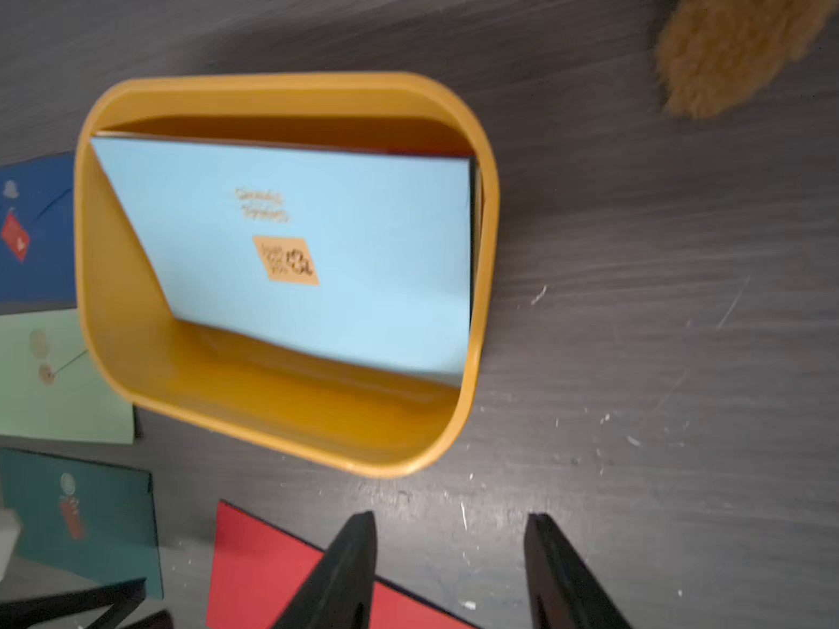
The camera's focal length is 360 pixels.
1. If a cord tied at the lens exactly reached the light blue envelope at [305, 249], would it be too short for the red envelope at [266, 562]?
yes
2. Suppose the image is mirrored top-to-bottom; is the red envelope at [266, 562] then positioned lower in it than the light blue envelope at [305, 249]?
no
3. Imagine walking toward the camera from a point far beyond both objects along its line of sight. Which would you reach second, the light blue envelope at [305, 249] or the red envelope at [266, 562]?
the light blue envelope
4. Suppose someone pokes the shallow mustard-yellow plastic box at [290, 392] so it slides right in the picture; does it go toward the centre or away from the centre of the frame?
toward the centre
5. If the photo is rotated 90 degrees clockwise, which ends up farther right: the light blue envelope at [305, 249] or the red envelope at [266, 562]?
the light blue envelope
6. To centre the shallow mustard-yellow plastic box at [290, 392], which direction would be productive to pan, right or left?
left
